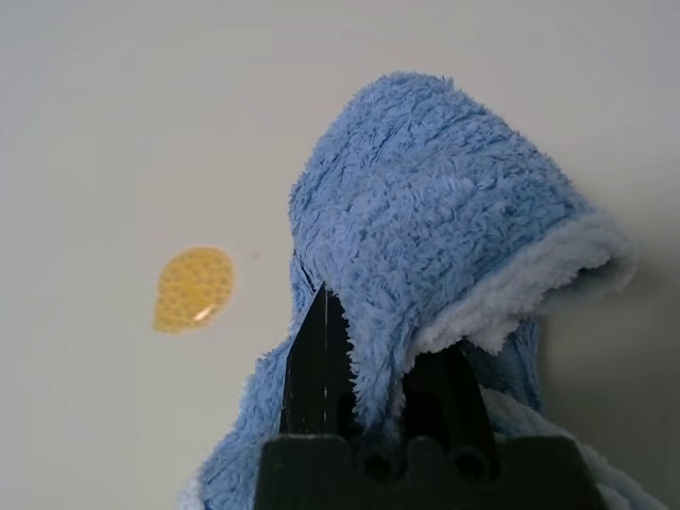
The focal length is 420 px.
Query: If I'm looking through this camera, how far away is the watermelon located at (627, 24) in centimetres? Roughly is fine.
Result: No watermelon in view.
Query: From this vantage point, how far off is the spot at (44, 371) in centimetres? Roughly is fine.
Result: 19 centimetres.
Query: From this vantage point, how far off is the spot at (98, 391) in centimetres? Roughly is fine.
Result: 18 centimetres.
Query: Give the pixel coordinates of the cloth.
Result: (446, 235)
